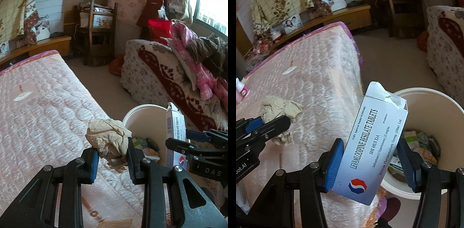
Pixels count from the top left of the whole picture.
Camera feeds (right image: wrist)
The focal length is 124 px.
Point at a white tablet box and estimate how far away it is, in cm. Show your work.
Location: (373, 146)
Endpoints: (349, 135), (393, 151)
Size in the image = √((393 - 349)² + (151 - 135)²) = 47 px
True size ≈ 4.3 cm
Distance from the camera = focal length × true size / size in the image = 124 × 4.3 / 47 = 11.3 cm
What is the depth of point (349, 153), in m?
0.11
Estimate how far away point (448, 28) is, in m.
0.37
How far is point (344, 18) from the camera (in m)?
1.05
